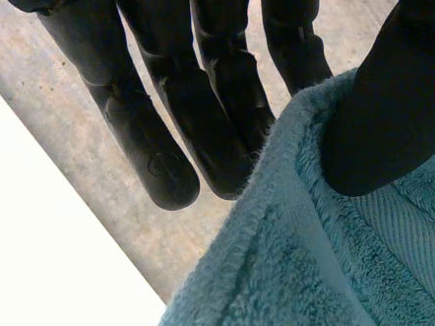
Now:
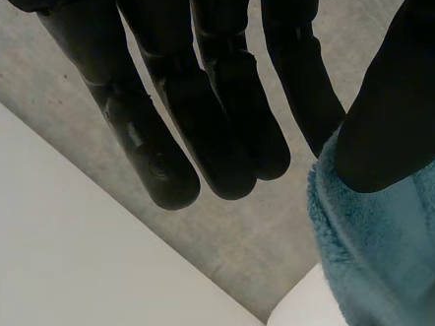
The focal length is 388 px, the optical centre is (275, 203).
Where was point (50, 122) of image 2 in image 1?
[37, 108]
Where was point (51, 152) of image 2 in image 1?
[29, 140]
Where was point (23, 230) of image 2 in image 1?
out of view
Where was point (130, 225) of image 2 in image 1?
[96, 235]
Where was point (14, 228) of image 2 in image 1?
out of view
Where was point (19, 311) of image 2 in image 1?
out of view
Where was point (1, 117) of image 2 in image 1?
out of view
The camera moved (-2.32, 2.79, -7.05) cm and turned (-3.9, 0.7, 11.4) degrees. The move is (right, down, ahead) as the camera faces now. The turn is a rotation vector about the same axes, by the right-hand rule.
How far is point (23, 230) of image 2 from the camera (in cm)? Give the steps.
Same point in image 1: out of view, so can't triangulate
Estimated depth ≈ 47.1 cm
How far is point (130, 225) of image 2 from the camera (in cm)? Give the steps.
Same point in image 1: (96, 235)
Lens distortion: small
Without the rotation = (96, 235) rotated by (3.9, -0.7, -11.4) degrees = (99, 244)
Shift in x = 99 − 130 = -31 px
Pixels from centre = 99 − 275 = -176 px
Depth = (focal length × move right − pixels from centre × move ahead) ÷ shift = (388 × (-2.32) − (-176) × (-7.05)) ÷ (-31) = (-900.16 − 1240.8) ÷ (-31) = -2140.96 ÷ (-31) = 69.1 cm
